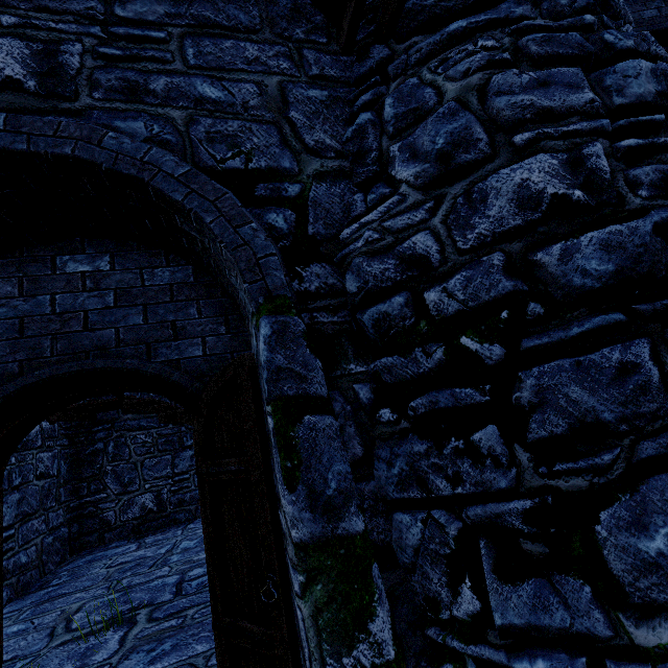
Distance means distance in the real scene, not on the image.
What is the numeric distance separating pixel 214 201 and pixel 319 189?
85 cm

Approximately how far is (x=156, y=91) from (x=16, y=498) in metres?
7.62

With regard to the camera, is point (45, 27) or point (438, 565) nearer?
point (438, 565)

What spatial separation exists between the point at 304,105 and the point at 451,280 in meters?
2.07

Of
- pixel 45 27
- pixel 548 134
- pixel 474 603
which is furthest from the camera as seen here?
pixel 45 27

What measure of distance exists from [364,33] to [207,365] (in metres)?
3.45

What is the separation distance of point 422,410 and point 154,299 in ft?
8.57

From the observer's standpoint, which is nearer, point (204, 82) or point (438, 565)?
point (438, 565)

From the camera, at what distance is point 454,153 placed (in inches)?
86.2

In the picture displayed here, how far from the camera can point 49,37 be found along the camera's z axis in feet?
8.14

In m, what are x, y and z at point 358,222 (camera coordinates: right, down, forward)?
(0.19, -0.85, 2.54)

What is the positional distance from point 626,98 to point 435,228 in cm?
158

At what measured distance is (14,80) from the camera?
7.66 feet

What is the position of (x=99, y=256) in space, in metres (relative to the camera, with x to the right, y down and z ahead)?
(-2.20, -0.73, 3.14)

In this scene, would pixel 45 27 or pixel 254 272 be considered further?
pixel 45 27

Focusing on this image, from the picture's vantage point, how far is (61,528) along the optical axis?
746cm

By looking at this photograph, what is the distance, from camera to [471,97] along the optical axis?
227cm

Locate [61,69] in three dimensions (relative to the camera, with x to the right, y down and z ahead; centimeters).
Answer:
(-200, -193, 244)

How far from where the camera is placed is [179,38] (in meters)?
2.76

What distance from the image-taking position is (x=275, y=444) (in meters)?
2.10

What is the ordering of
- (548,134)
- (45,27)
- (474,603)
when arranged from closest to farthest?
(474,603) < (548,134) < (45,27)

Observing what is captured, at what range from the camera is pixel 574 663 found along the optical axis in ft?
5.26

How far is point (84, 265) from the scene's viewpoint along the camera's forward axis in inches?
121
